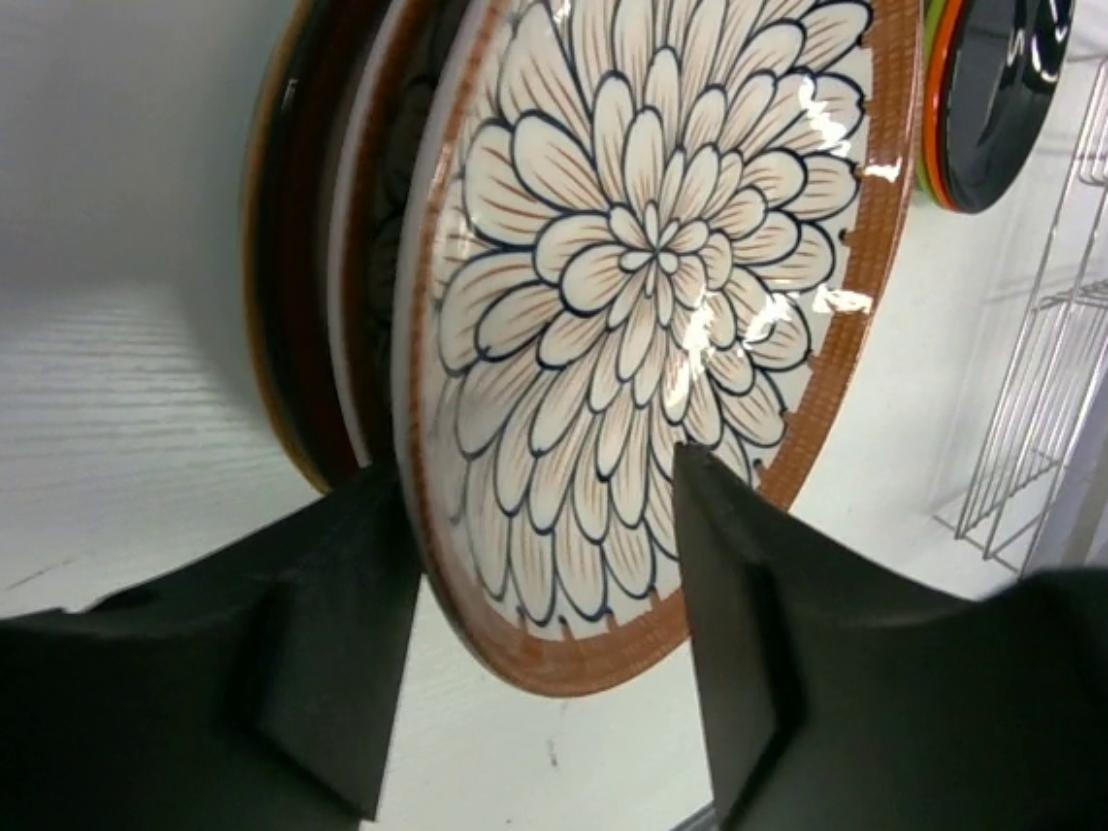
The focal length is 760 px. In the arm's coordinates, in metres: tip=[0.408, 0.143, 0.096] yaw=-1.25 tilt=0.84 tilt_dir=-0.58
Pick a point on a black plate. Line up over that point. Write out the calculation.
Black plate: pixel (1011, 33)
Going straight down, the gripper lands at: (495, 426)
Offset right in the picture: about 0.362 m
Offset up in the picture: about 0.081 m
Picture right, in the arm's axes = (cos(yaw), sin(yaw)) = (cos(-1.25), sin(-1.25)) = (0.315, -0.949)
Picture up, in the arm's axes = (-sin(yaw), cos(yaw)) = (0.949, 0.315)
Move = offset right * picture right + offset up * picture up = 0.362 * (0.315, -0.949) + 0.081 * (0.949, 0.315) = (0.191, -0.318) m
Target = tip + move = (0.408, 0.143) + (0.191, -0.318) = (0.599, -0.175) m
Distance to move = sqrt(0.191^2 + (-0.318)^2) = 0.371 m
Lined up before the move (within 0.02 m)? 0.371 >= 0.02, so no
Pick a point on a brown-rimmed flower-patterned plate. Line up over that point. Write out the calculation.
Brown-rimmed flower-patterned plate: pixel (662, 185)
Going straight down, the gripper lands at: (495, 426)
Offset right in the picture: about 0.059 m
Offset up in the picture: about 0.042 m
Picture right, in the arm's axes = (cos(yaw), sin(yaw)) = (cos(-1.25), sin(-1.25)) = (0.315, -0.949)
Picture up, in the arm's axes = (-sin(yaw), cos(yaw)) = (0.949, 0.315)
Move = offset right * picture right + offset up * picture up = 0.059 * (0.315, -0.949) + 0.042 * (0.949, 0.315) = (0.058, -0.043) m
Target = tip + move = (0.408, 0.143) + (0.058, -0.043) = (0.466, 0.100) m
Distance to move = sqrt(0.058^2 + (-0.043)^2) = 0.072 m
Lined up before the move (within 0.02 m)? 0.072 >= 0.02, so no
